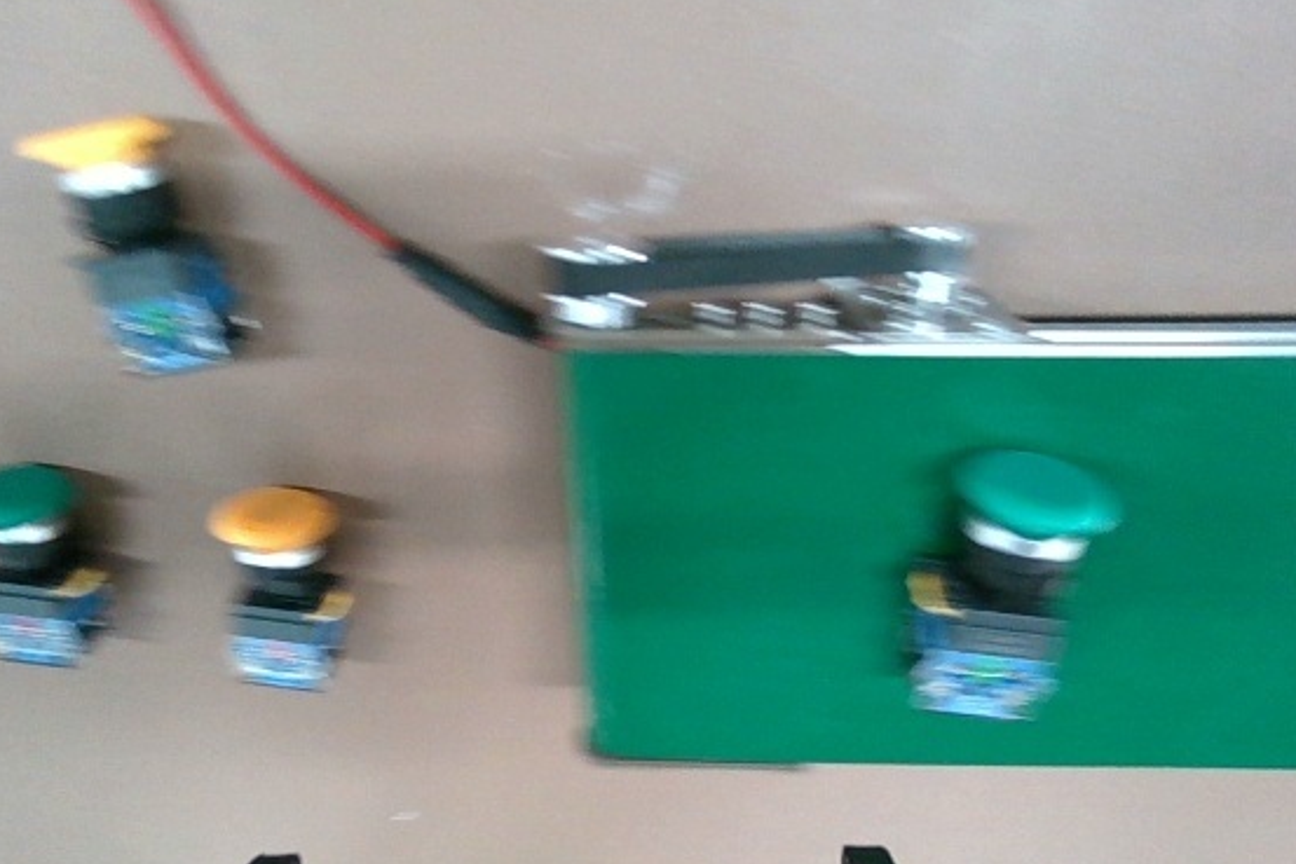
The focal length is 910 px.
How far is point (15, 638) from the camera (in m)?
0.364
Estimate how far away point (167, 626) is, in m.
0.395
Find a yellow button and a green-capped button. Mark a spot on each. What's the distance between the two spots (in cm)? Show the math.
Yellow button: pixel (270, 518), depth ≈ 34.0 cm
Green-capped button: pixel (1037, 495), depth ≈ 25.8 cm
Gap in the image plane ≈ 25.1 cm
Depth gap = 34.0 - 25.8 = 8.2 cm
Total distance = √(gap in the image plane² + depth gap²) = √(25.1² + 8.2²) = 26.4 cm
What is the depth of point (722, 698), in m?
0.310
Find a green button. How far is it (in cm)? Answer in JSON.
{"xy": [26, 492], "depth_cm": 34.5}
